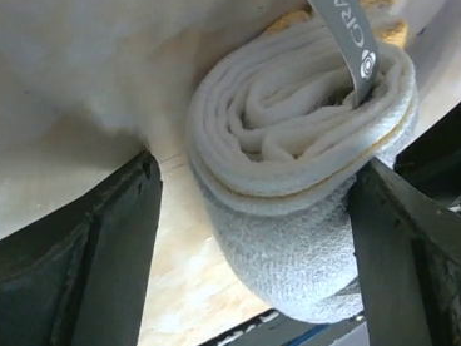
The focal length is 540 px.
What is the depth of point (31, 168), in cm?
12.4
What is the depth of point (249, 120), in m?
0.14
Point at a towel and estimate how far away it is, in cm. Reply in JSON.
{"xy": [283, 143], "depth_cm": 13.2}
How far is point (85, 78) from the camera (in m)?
0.12
